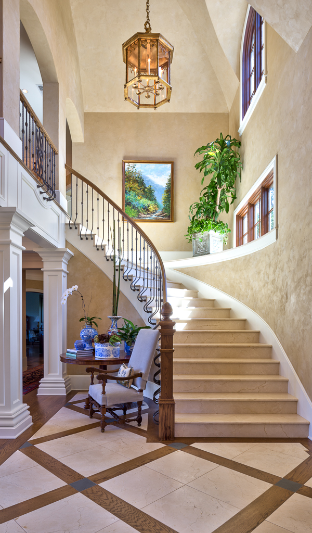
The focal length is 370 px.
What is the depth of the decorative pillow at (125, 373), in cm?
414.8
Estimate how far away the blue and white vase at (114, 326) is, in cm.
461.3
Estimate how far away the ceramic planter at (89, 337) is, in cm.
469.1
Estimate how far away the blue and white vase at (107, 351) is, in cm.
430.1
